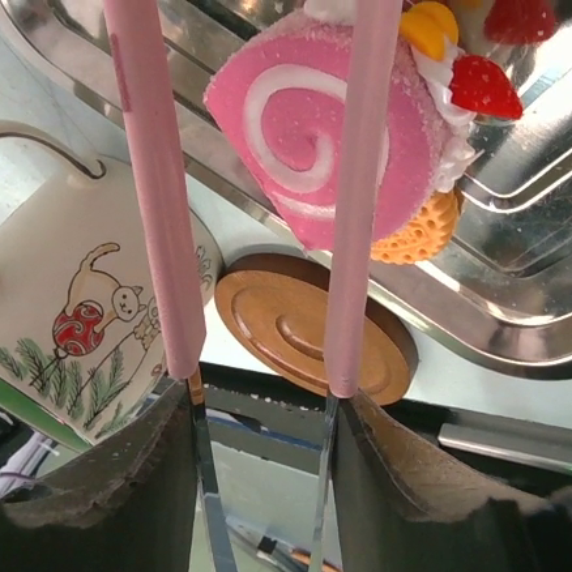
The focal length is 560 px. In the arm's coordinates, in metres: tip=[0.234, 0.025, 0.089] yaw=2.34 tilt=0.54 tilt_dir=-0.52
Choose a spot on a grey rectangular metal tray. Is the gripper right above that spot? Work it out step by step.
Grey rectangular metal tray: pixel (559, 294)
Going straight down, the gripper lands at: (390, 177)
Error right in the image ≈ 0.067 m
Error up in the image ≈ -0.024 m
Image right, in the arm's axes = (cos(yaw), sin(yaw)) = (cos(2.34), sin(2.34)) = (-0.696, 0.718)
Image up, in the arm's axes = (-sin(yaw), cos(yaw)) = (-0.718, -0.696)
Move = error right · image right + error up · image up = 0.067 · (-0.696, 0.718) + (-0.024) · (-0.718, -0.696) = (-0.029, 0.065) m
Target = tip + move = (0.234, 0.025) + (-0.029, 0.065) = (0.205, 0.090) m
Length of the move = √((-0.029)² + 0.065²) = 0.071 m
Lined up (within 0.02 m)? 0.071 ≥ 0.02, so no
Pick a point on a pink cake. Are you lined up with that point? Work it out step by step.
Pink cake: pixel (274, 98)
Going straight down, the gripper lands at: (390, 177)
Error right in the image ≈ -0.021 m
Error up in the image ≈ 0.051 m
Image right, in the arm's axes = (cos(yaw), sin(yaw)) = (cos(2.34), sin(2.34)) = (-0.696, 0.718)
Image up, in the arm's axes = (-sin(yaw), cos(yaw)) = (-0.718, -0.696)
Move = error right · image right + error up · image up = -0.021 · (-0.696, 0.718) + 0.051 · (-0.718, -0.696) = (-0.022, -0.051) m
Target = tip + move = (0.234, 0.025) + (-0.022, -0.051) = (0.212, -0.026) m
Length of the move = √((-0.022)² + (-0.051)²) = 0.056 m
Lined up (within 0.02 m)? 0.056 ≥ 0.02, so no
